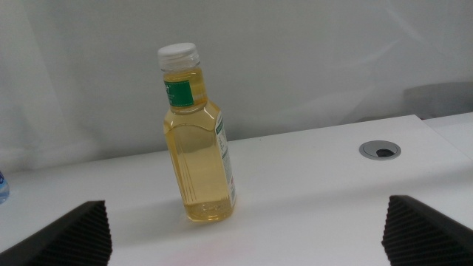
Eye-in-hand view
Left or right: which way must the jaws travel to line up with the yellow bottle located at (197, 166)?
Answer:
left
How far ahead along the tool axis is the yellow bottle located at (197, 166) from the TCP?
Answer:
about 22.1 cm
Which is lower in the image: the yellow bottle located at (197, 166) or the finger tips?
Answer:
the finger tips
